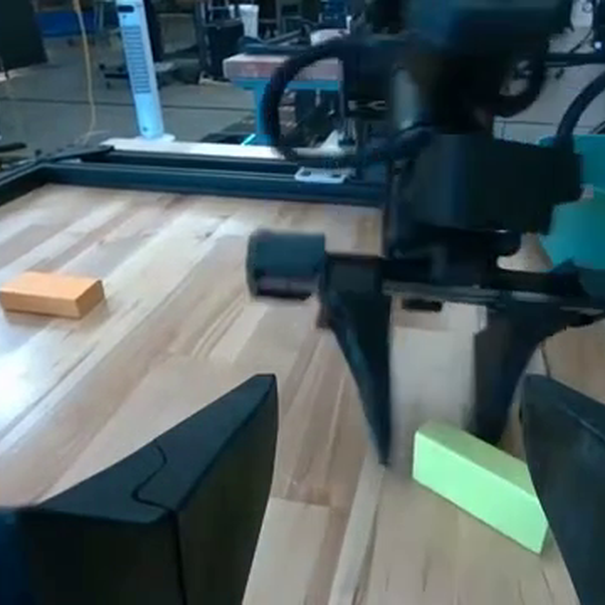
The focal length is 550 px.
> From which side should air be blown at the green block seen at 479,478 to move it toward the photo's middle, right or left?
Right.
> Does dragging the green block seen at 479,478 rightward take it away from the middle of the image?
Yes.
